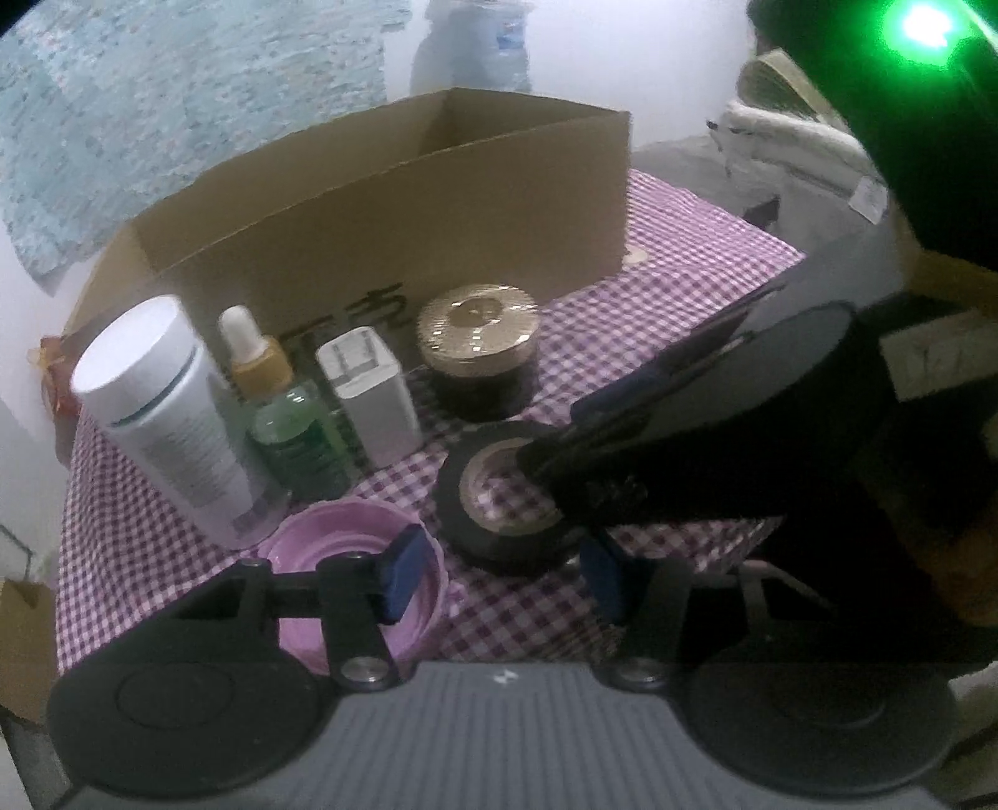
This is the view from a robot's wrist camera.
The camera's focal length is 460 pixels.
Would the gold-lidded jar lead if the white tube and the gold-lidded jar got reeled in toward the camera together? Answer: No.
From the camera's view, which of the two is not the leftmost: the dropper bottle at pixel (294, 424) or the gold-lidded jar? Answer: The gold-lidded jar.
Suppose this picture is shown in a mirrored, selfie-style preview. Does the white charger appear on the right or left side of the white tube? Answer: Left.
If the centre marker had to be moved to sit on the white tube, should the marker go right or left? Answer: Left.
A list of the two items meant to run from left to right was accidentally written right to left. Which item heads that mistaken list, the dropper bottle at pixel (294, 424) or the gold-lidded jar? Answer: The gold-lidded jar.
